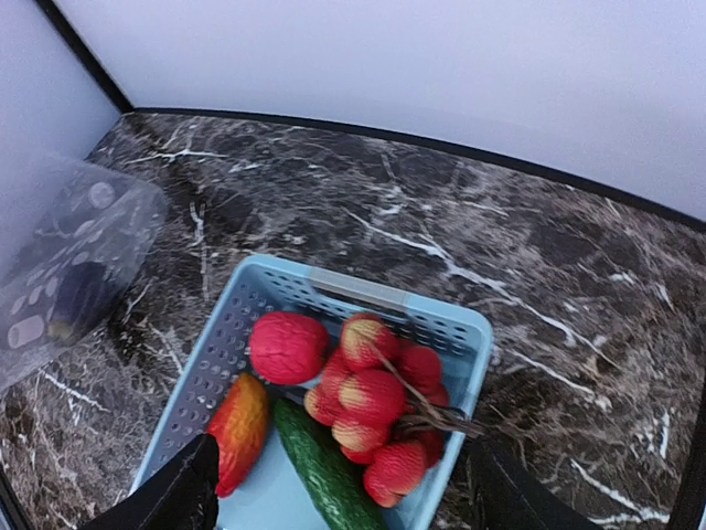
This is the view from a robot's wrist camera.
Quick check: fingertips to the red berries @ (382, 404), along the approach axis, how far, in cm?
8.9 cm

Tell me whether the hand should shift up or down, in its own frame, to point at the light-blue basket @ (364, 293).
Down

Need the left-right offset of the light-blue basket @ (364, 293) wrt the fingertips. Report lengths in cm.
Right 1.4 cm

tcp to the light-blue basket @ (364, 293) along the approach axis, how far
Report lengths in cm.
17.3 cm

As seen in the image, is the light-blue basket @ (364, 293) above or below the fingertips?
Above

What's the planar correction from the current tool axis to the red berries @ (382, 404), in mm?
Right 22 mm, down 72 mm

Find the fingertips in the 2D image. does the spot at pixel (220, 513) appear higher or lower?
Lower

